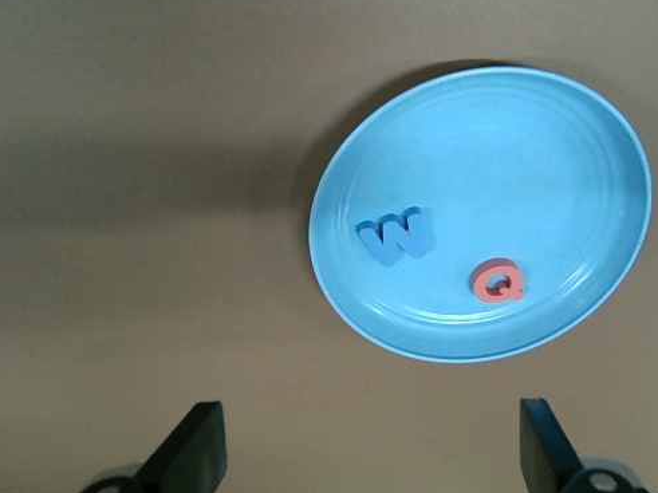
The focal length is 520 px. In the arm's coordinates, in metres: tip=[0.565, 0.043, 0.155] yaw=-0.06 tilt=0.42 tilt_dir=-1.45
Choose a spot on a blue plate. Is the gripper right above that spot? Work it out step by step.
Blue plate: pixel (519, 168)
Spot straight below the gripper: (363, 189)
Error right in the picture ≈ 0.090 m
Error up in the picture ≈ 0.008 m
Picture right, in the arm's axes = (cos(yaw), sin(yaw)) = (cos(-0.06), sin(-0.06)) = (0.998, -0.060)
Picture up, in the arm's axes = (-sin(yaw), cos(yaw)) = (0.060, 0.998)
Move = error right * picture right + error up * picture up = 0.090 * (0.998, -0.060) + 0.008 * (0.060, 0.998) = (0.090, 0.003) m
New position = tip + move = (0.565, 0.043) + (0.090, 0.003) = (0.655, 0.046) m
Length of the move = sqrt(0.090^2 + 0.003^2) = 0.090 m
Lined up (within 0.02 m)? 0.090 >= 0.02, so no
